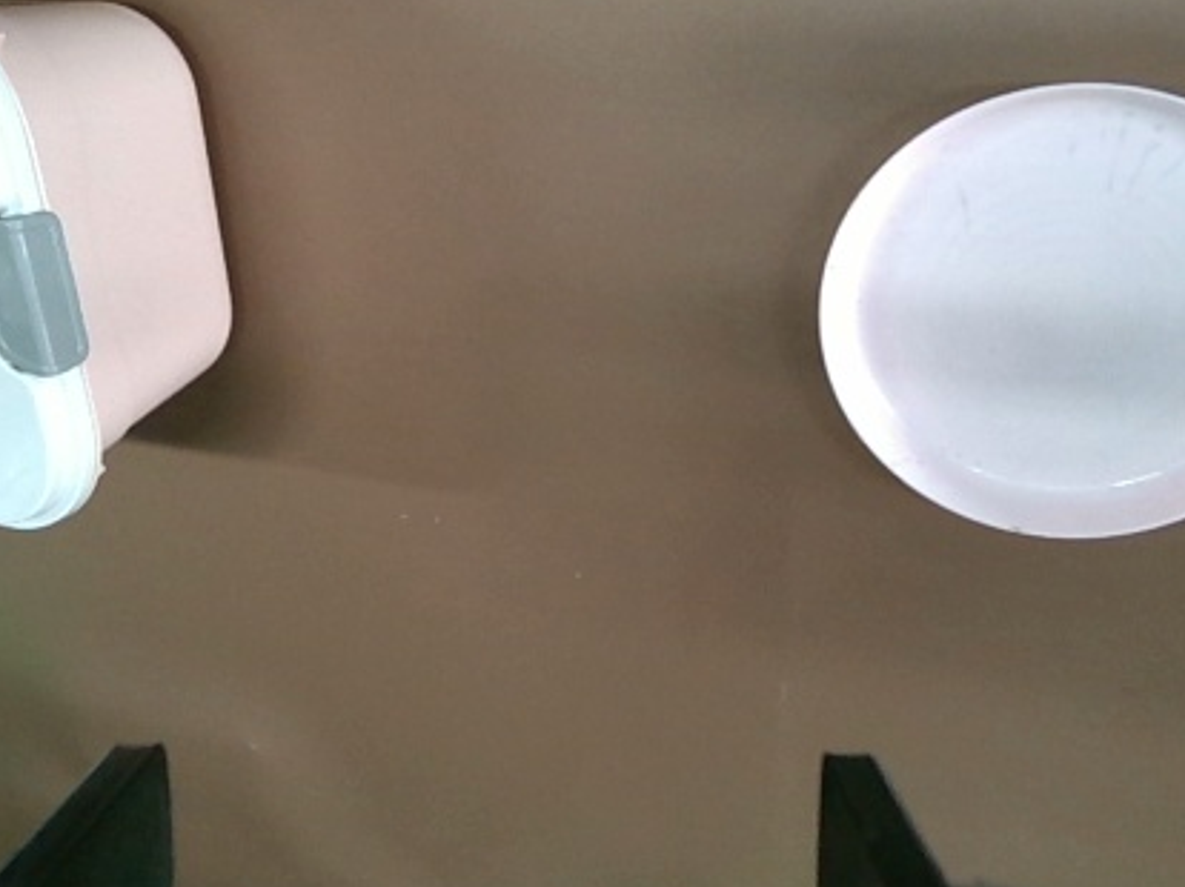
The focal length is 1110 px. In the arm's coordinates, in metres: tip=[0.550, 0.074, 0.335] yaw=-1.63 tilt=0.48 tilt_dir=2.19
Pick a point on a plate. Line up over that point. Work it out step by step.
Plate: pixel (1083, 293)
Going straight down, the gripper lands at: (849, 221)
Offset right in the image: about 0.091 m
Offset up in the image: about -0.023 m
Image right, in the arm's axes = (cos(yaw), sin(yaw)) = (cos(-1.63), sin(-1.63)) = (-0.059, -0.998)
Image up, in the arm's axes = (-sin(yaw), cos(yaw)) = (0.998, -0.059)
Move = offset right * image right + offset up * image up = 0.091 * (-0.059, -0.998) + (-0.023) * (0.998, -0.059) = (-0.028, -0.089) m
Target = tip + move = (0.550, 0.074) + (-0.028, -0.089) = (0.522, -0.015) m
Length of the move = sqrt((-0.028)^2 + (-0.089)^2) = 0.093 m
Lined up before the move (within 0.02 m)? 0.093 >= 0.02, so no
